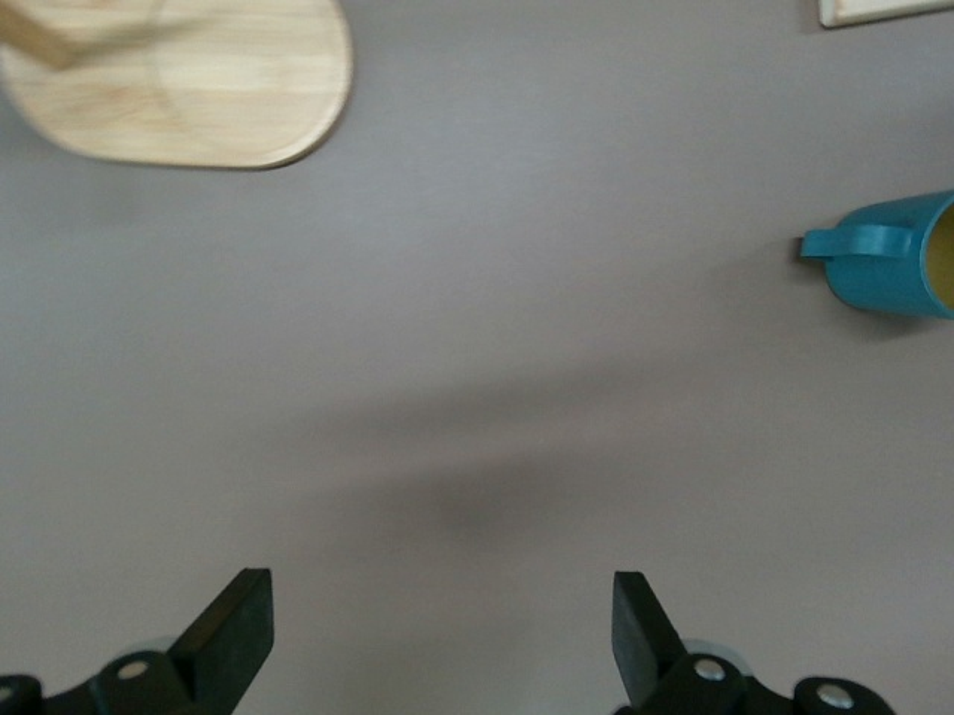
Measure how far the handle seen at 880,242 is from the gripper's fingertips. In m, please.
0.319 m.
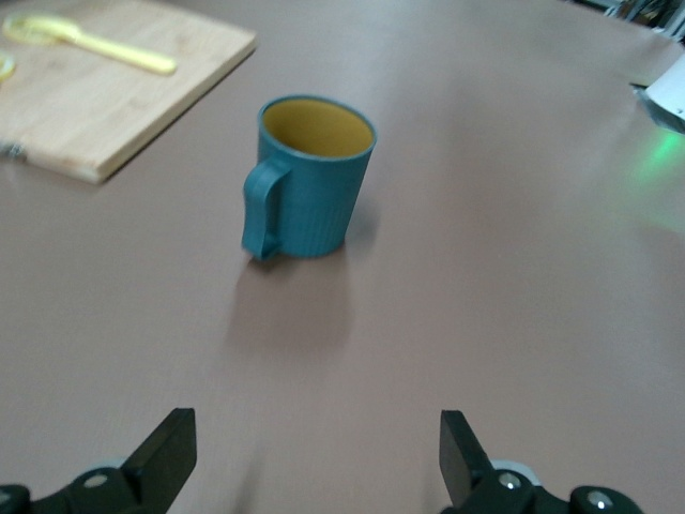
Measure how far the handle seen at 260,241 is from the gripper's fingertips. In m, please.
0.144 m.
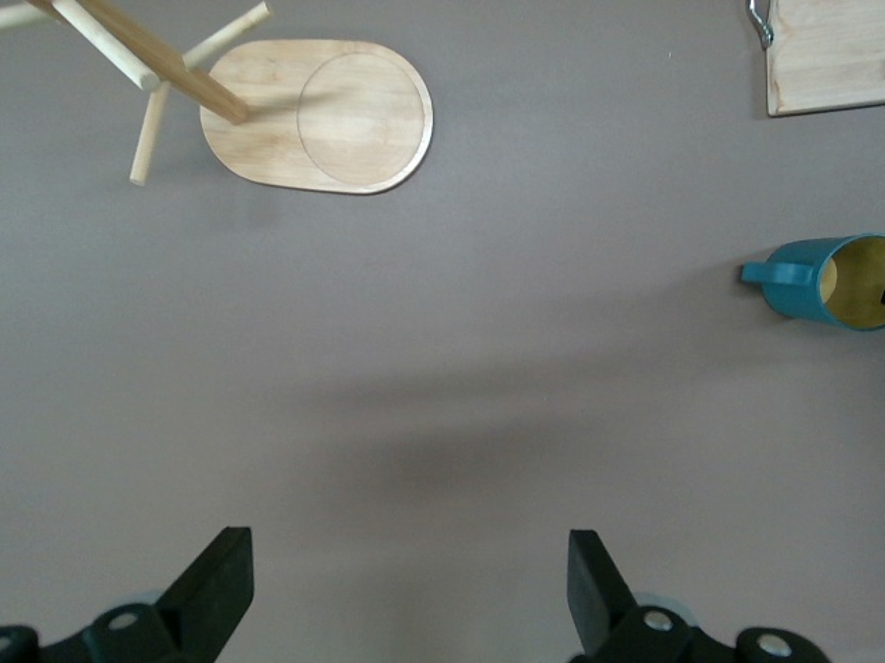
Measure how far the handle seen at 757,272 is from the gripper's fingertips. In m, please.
0.445 m.
